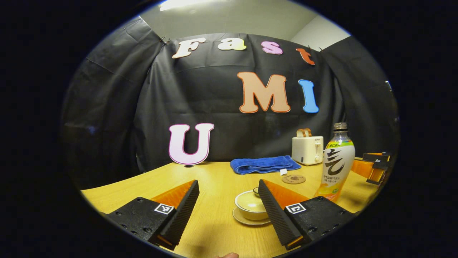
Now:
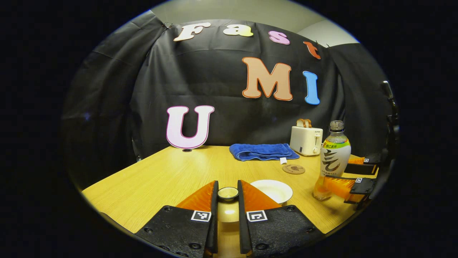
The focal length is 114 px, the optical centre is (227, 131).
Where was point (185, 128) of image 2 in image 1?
[187, 145]
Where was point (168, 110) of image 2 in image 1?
[170, 128]
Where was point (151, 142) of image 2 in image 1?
[154, 159]
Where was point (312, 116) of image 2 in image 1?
[311, 125]
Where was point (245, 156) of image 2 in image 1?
[244, 170]
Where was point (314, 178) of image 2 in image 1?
[315, 186]
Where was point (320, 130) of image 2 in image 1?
[320, 138]
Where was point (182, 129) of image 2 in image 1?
[184, 146]
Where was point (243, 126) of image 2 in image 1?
[243, 141]
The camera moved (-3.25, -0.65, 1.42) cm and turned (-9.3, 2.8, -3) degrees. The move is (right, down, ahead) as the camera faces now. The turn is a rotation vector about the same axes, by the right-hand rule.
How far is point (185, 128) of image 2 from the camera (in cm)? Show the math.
In image 1: (187, 145)
Lens distortion: small
Without the rotation = (187, 145) rotated by (9.3, -2.8, 3) degrees = (181, 124)
Shift in x = 181 - 185 = -4 px, too small to triangulate
Depth ~ 66.4 cm
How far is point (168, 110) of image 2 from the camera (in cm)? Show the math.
In image 1: (170, 128)
Lens distortion: too large to triangulate
Depth ~ 62.8 cm
